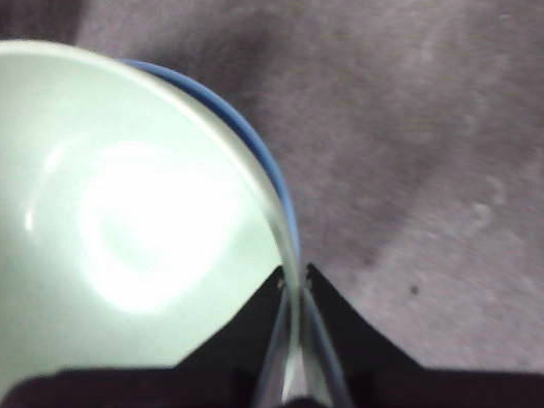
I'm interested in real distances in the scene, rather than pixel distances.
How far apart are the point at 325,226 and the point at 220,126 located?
0.110 meters

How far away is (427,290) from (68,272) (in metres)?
0.152

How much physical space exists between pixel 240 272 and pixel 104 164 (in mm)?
63

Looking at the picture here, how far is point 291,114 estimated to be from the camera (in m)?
0.213

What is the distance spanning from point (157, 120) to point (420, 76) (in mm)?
118

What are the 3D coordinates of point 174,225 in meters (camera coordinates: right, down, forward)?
(-0.037, 0.008, 0.177)

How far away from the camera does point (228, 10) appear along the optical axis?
0.698ft

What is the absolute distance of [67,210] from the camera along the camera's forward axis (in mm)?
179

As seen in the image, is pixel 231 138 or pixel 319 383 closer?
pixel 319 383

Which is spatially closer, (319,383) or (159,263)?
(319,383)

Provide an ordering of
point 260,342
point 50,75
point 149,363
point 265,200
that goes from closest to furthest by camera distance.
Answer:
1. point 260,342
2. point 265,200
3. point 50,75
4. point 149,363

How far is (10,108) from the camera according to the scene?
0.491 feet

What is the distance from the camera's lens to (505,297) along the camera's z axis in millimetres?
207

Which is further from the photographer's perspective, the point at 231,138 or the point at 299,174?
the point at 299,174

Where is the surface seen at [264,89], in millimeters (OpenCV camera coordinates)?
(-4, -53, 214)

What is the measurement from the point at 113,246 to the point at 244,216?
0.185 feet

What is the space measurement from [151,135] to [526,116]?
157mm

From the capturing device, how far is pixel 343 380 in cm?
7.7

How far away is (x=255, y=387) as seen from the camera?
0.255 feet

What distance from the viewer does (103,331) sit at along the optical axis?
0.600ft

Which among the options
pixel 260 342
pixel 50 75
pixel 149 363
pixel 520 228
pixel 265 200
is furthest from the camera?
pixel 520 228

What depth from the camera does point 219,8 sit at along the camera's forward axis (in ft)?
0.700

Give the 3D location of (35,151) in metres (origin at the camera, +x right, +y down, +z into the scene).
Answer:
(-0.081, -0.018, 0.166)
